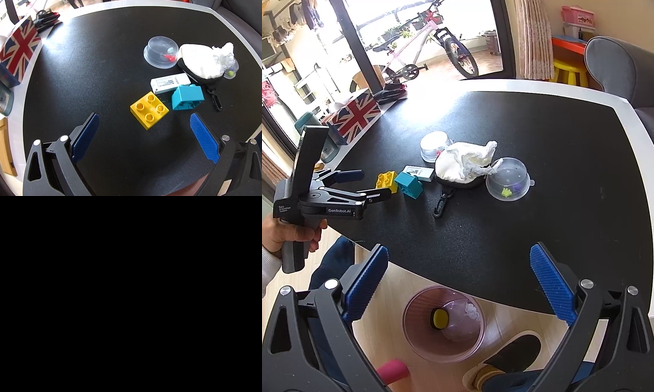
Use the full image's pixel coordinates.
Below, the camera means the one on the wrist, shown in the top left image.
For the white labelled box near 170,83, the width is 2 cm.
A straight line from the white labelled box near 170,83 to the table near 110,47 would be 13 cm long.
